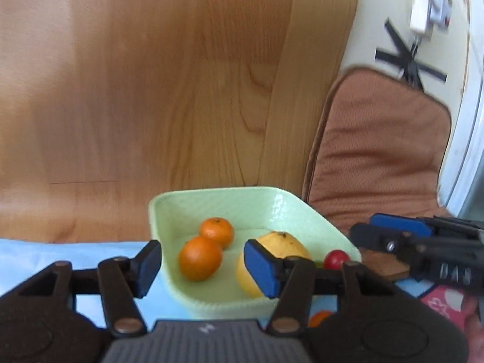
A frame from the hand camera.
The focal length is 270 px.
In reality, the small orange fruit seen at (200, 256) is 3.5 cm wide.
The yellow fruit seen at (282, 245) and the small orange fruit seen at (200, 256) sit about 7.0 cm from each other.
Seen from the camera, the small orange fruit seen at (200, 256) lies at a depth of 22.3 cm.
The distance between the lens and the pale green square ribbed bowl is 32.3 cm.
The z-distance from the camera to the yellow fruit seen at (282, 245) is 19.8 cm.
